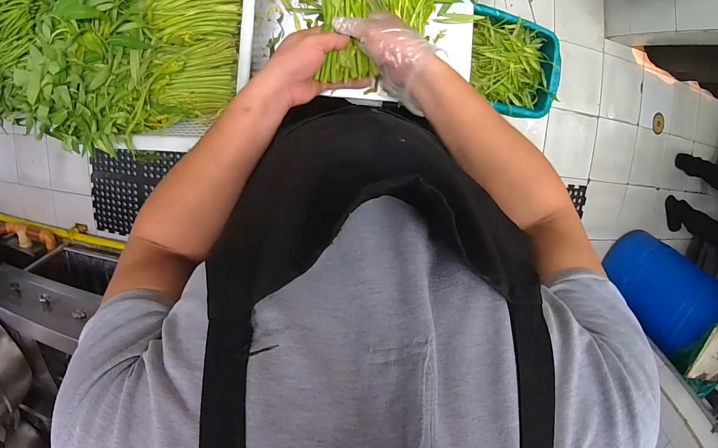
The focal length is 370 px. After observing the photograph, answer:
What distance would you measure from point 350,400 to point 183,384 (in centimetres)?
9.5

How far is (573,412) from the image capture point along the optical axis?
18.0cm

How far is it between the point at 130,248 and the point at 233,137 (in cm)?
17.2

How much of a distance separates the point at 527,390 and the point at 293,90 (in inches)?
15.78

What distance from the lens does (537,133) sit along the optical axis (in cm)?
147.1

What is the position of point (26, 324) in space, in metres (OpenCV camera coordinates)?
(-1.125, 0.414, 0.875)

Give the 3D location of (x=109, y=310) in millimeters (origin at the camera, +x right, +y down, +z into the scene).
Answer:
(-203, 81, 254)

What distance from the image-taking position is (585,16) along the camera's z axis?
51.47 inches

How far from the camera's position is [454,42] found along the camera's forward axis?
21.67 inches

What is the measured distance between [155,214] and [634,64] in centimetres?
208.3

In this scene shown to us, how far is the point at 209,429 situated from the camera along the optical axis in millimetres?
168

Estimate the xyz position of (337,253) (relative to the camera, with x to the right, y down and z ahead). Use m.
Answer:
(-0.015, 0.021, 0.270)

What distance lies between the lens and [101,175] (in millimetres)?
1434

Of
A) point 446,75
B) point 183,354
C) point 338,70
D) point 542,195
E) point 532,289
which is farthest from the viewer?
point 338,70

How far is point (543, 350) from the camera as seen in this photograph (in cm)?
20.5

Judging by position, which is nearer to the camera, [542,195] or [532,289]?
[532,289]

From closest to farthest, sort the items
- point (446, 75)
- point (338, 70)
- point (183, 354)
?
point (183, 354) → point (446, 75) → point (338, 70)

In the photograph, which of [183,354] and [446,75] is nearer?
[183,354]

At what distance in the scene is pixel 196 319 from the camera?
22.3 cm

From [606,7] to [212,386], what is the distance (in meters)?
2.014

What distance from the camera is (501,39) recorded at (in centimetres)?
93.4

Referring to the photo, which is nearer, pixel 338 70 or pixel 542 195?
pixel 542 195

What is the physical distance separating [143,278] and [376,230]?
20.9 centimetres
